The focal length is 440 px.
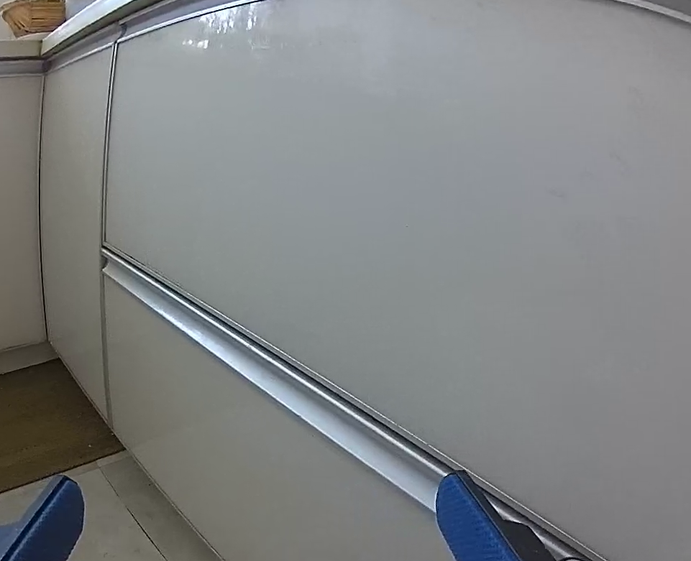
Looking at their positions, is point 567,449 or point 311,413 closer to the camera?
point 567,449

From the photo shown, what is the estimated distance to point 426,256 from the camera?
26.2 cm

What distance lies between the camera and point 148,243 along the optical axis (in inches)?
18.62

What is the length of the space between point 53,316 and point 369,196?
0.84m

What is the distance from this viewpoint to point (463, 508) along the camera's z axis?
0.09 meters

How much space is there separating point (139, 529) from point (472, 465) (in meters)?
0.58

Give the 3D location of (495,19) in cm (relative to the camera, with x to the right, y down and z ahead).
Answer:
(9.1, -15.1, 21.1)

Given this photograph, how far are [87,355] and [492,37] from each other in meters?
0.76

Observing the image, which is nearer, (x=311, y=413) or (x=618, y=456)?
(x=618, y=456)

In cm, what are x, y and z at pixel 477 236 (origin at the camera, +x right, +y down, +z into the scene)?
(7.4, -2.6, 24.1)

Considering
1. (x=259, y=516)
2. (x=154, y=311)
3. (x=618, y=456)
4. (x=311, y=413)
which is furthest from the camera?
(x=154, y=311)

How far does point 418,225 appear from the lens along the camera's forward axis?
264 millimetres

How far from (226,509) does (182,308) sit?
23.5 cm

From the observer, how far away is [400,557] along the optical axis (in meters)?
0.29

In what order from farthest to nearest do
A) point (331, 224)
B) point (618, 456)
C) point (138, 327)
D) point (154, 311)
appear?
1. point (138, 327)
2. point (154, 311)
3. point (331, 224)
4. point (618, 456)

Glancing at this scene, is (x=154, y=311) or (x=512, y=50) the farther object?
(x=154, y=311)

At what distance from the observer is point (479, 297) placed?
0.24 m

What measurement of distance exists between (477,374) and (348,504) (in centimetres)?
15.8

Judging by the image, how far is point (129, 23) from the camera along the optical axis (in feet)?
1.52

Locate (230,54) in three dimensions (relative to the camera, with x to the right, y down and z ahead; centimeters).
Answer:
(-9.0, -20.4, 34.8)

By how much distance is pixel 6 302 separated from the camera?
770 mm

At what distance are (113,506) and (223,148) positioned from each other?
608 millimetres

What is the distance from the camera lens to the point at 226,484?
43.3 centimetres
